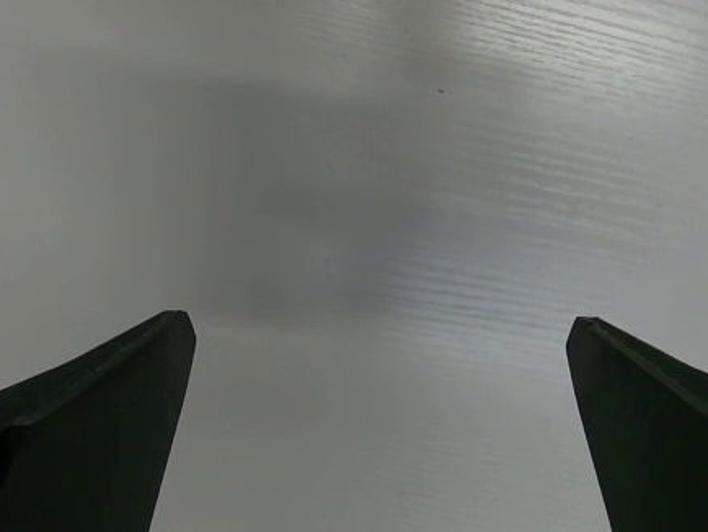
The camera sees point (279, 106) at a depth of 229 mm.
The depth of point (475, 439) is 275 mm.
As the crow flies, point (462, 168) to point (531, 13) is 58 mm.
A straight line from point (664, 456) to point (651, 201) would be 154 mm long.
